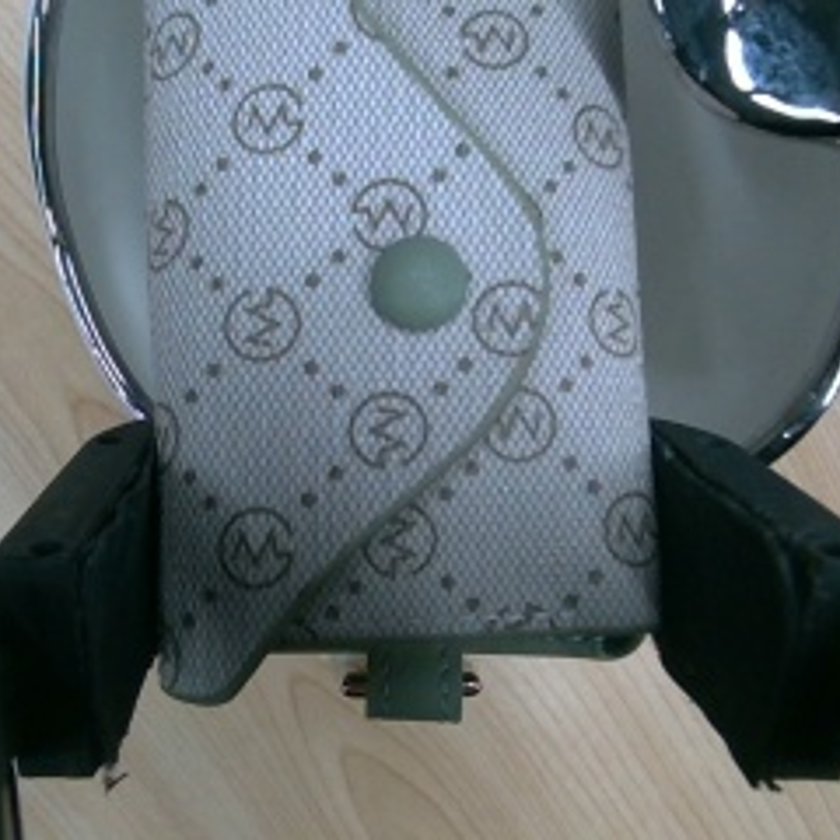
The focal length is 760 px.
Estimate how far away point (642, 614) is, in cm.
8.5
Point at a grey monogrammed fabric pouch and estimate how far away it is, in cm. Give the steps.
Location: (404, 414)
Edges: (157, 352), (637, 335)
Size in the image = sqrt((637 - 157)^2 + (352 - 335)^2) = 480 px
Physical size: about 5.4 cm
Distance = focal length * physical size / size in the image = 760 * 5.4 / 480 = 8.6 cm
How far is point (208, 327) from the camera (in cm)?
8.4
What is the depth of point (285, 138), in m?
0.08
